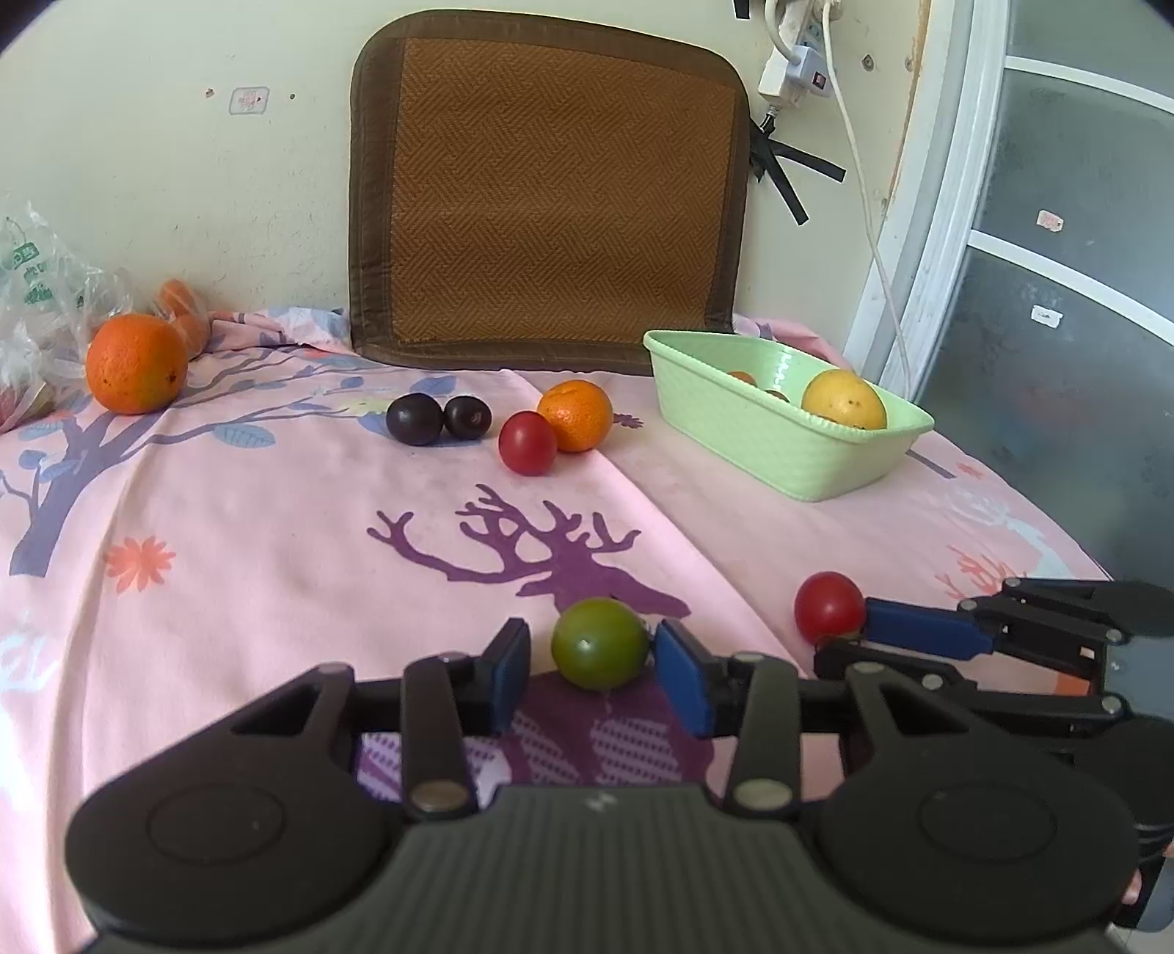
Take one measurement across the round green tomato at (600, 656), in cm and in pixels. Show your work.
Actual span ≈ 2.8 cm
Edge pixels: (600, 597), (600, 692)
Span in pixels = 692 − 597 = 95 px
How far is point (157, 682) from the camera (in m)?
0.116
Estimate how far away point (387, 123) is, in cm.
34.2
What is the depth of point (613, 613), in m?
0.151
